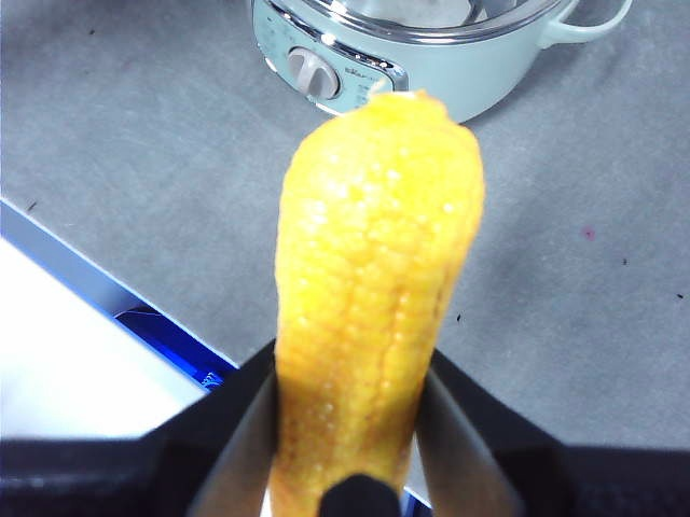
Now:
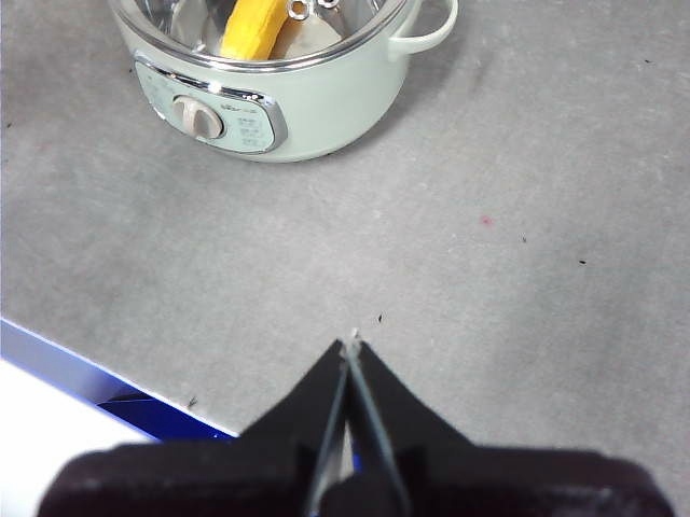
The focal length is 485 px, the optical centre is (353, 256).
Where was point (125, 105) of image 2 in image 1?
[220, 31]
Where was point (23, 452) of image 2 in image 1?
[81, 390]
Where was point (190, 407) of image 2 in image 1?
hidden
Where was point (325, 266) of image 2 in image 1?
hidden
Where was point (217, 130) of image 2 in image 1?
[330, 92]
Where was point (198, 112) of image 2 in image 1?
[318, 70]
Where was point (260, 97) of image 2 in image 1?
[389, 66]
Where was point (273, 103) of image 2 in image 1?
[402, 75]
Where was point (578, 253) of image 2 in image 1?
[676, 286]
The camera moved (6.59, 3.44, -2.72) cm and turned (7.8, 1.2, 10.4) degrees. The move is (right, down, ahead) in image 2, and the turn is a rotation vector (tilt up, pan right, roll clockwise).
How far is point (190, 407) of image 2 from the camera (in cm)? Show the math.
Same point in image 1: hidden, so can't triangulate
Depth by eye ≈ 38.0 cm
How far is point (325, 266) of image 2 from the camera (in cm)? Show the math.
Same point in image 1: hidden, so can't triangulate
Depth by eye ≈ 42.3 cm
